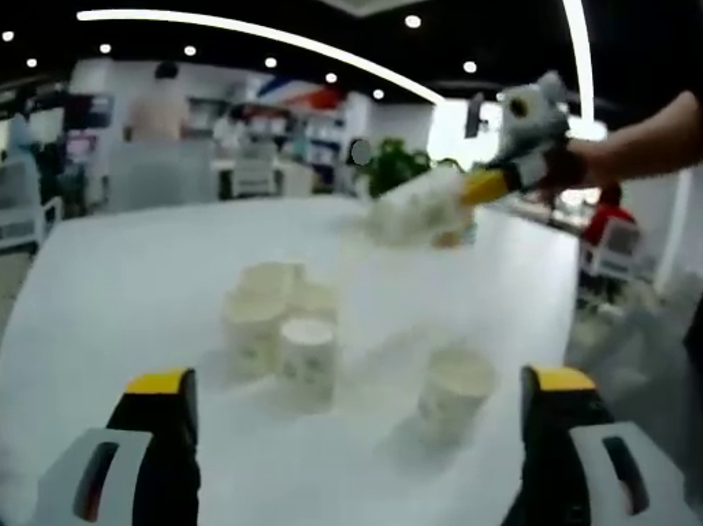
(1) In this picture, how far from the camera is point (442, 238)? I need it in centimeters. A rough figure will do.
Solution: 88
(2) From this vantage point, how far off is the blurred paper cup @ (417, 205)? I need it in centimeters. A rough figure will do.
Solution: 26
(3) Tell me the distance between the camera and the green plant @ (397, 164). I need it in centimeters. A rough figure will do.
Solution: 80
